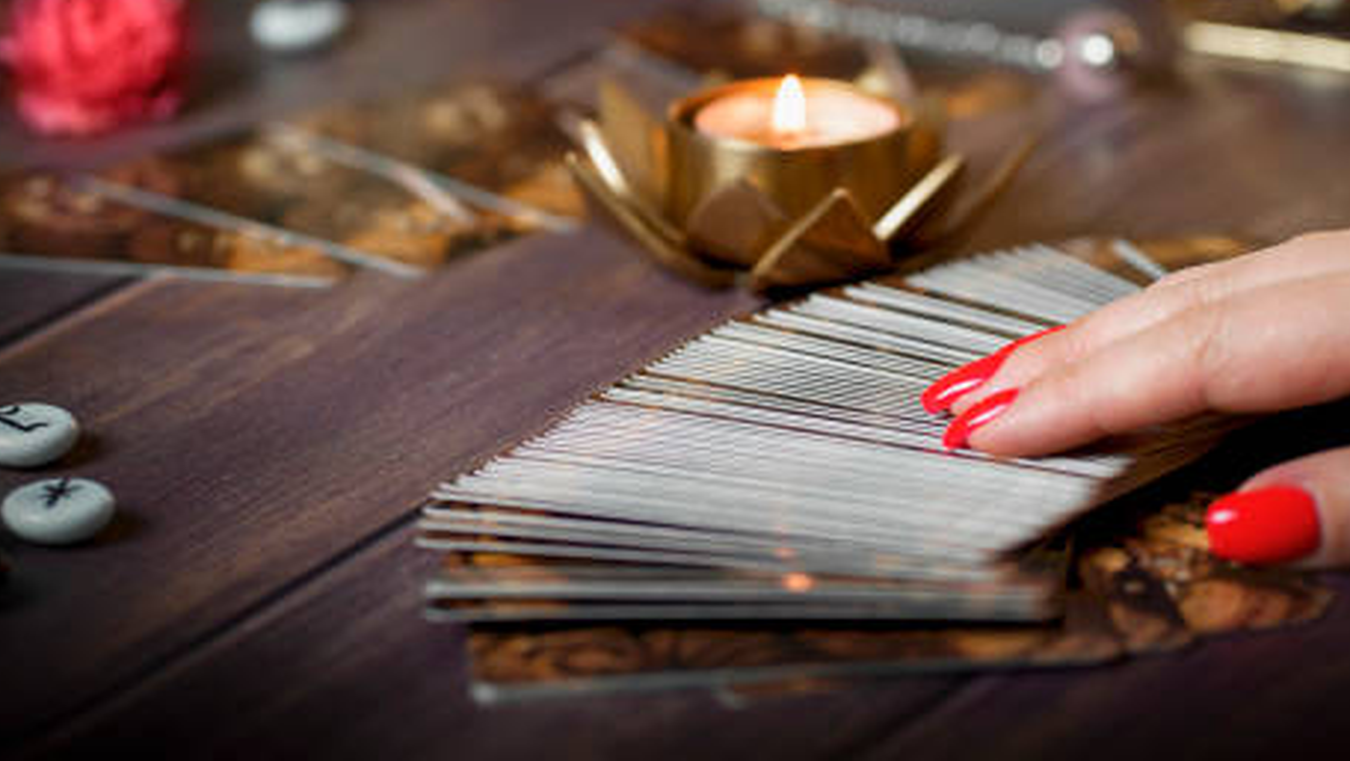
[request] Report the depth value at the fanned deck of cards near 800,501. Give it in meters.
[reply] Maybe 0.437 metres.
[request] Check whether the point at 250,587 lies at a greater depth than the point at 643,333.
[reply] no
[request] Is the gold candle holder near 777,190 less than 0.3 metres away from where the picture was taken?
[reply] no
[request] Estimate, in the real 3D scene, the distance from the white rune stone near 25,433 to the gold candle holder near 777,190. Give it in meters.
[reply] It's about 0.148 metres.
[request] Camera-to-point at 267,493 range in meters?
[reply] It's about 0.463 metres away.
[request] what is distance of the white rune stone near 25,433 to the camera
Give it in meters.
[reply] The depth is 0.469 metres.
